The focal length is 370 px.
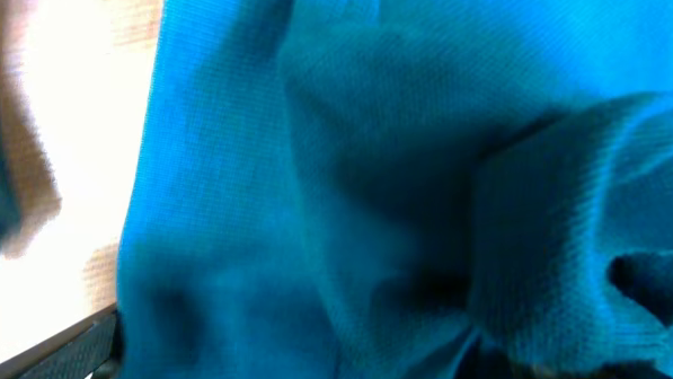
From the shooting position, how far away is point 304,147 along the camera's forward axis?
0.088 m

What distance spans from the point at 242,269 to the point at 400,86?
0.193 feet

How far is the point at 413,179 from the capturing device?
86mm

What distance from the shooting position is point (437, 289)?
0.091 metres

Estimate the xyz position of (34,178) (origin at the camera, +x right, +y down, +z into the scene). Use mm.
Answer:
(-74, -3, 87)

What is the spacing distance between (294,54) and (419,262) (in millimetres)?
58

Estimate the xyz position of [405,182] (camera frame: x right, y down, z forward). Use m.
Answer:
(0.016, -0.002, 0.086)

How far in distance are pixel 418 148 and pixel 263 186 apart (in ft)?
0.126

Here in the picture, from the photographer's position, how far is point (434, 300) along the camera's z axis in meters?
0.091

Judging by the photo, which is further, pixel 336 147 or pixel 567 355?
pixel 336 147

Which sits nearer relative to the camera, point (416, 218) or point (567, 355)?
point (567, 355)

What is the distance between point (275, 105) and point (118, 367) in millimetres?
71

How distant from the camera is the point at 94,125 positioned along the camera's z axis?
0.090m

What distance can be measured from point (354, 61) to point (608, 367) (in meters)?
0.074

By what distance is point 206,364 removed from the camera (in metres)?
0.094

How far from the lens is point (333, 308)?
0.094 m

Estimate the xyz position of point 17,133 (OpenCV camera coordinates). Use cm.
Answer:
(-7.6, -1.3, 8.5)

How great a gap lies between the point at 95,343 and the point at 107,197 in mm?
37

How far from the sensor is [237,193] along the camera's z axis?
0.090 metres

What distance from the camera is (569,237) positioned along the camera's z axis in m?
0.062
